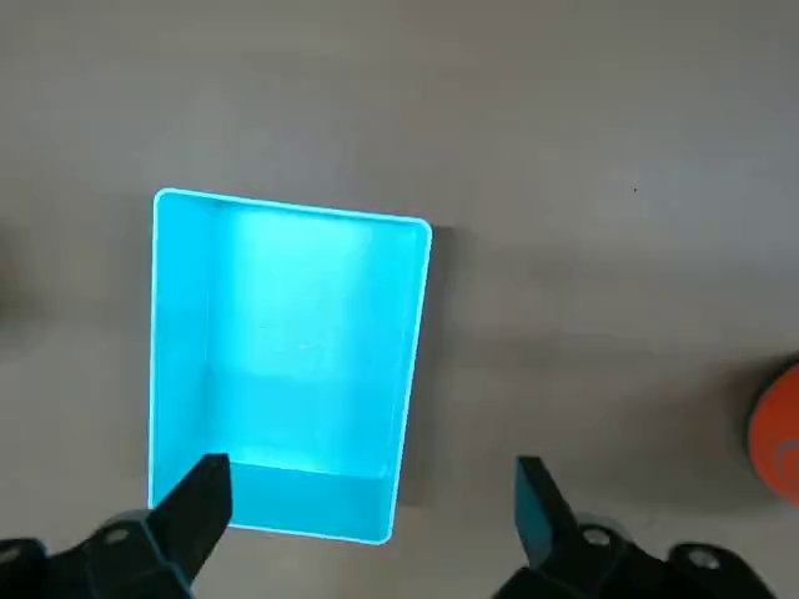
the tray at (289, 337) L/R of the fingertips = left
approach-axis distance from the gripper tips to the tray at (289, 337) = 14.9 in
